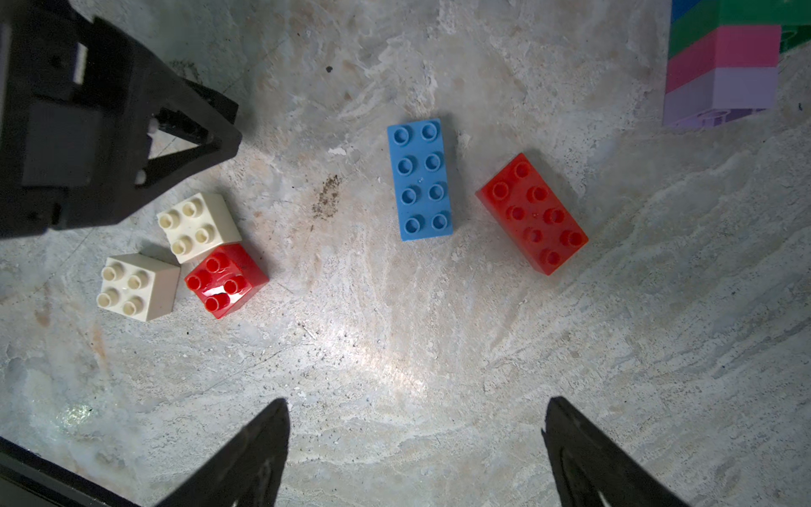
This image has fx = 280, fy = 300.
- Is the blue oblong lego brick at (415, 140) positioned less than 30 cm from the arm's fingertips? (Y/N)
- Y
